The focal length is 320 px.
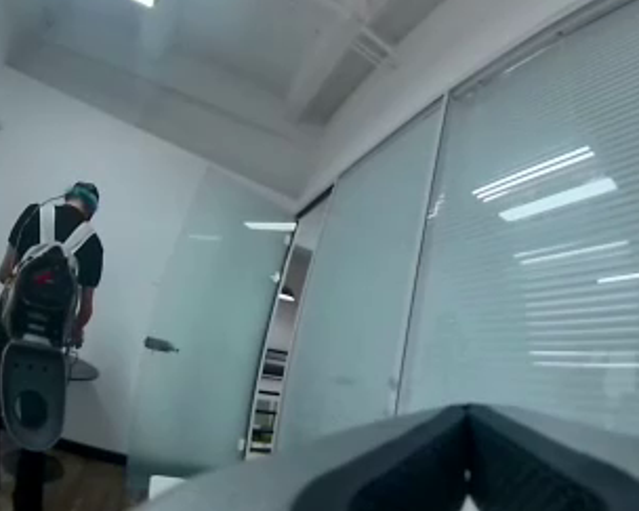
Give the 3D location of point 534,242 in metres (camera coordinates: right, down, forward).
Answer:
(0.601, -0.037, 0.756)

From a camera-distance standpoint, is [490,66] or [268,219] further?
[268,219]

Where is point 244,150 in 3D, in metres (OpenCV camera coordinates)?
(-0.761, -1.012, 3.202)

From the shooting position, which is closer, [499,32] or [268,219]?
[499,32]

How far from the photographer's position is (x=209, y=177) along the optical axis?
9.794 ft

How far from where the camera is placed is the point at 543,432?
65mm

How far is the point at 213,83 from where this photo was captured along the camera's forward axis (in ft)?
10.60

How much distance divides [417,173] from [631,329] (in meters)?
1.19

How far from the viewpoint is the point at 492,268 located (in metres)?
0.88

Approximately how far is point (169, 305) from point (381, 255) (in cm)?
186.4

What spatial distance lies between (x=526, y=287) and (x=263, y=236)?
2.51 m

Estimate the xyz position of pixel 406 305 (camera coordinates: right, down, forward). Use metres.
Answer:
(0.333, 0.202, 1.213)

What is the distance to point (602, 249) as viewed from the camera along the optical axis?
1.828ft

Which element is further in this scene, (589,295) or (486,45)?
(486,45)

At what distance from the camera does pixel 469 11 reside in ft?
4.76

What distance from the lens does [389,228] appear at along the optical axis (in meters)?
1.55

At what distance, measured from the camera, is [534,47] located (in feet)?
3.12

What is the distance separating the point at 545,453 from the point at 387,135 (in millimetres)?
1984

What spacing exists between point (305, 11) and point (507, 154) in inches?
89.39

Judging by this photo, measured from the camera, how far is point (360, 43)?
2375 mm

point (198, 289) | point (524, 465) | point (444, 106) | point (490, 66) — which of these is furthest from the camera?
point (198, 289)

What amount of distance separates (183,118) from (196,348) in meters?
2.07

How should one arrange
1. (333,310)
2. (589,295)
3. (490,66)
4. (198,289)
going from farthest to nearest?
(198,289) > (333,310) > (490,66) > (589,295)
